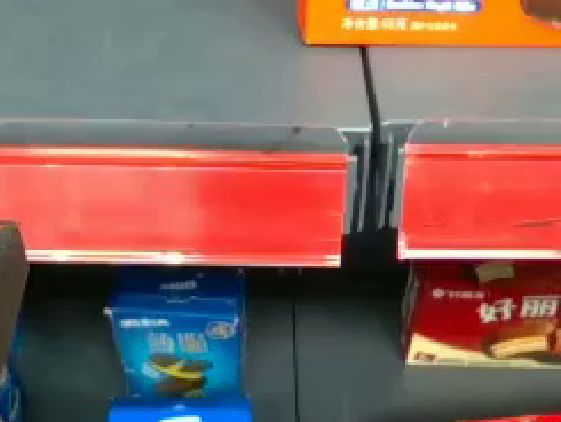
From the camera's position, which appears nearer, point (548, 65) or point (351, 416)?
point (548, 65)

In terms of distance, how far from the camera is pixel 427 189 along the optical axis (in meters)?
0.26

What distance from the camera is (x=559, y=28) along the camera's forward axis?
0.935ft

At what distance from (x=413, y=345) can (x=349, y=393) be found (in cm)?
7.0

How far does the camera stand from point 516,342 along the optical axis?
2.104ft

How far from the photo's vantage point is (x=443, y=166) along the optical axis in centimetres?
25.4

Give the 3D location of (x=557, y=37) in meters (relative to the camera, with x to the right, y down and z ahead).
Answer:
(0.104, -0.065, 0.288)

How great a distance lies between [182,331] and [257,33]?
320mm

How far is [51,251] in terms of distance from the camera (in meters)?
0.26

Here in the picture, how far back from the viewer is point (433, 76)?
0.28 m

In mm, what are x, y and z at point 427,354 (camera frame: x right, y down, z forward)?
(129, 128, 653)

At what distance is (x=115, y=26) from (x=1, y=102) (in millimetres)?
59

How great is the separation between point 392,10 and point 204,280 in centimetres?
32.8

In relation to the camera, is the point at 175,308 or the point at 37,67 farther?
the point at 175,308

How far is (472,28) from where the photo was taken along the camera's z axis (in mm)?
286

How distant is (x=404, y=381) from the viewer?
25.51 inches

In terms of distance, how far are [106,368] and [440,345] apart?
296 millimetres

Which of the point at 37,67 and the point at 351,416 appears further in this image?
the point at 351,416

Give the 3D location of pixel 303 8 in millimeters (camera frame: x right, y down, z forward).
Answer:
(8, -74, 280)

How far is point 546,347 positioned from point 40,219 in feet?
1.69

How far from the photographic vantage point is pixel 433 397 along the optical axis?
638 mm
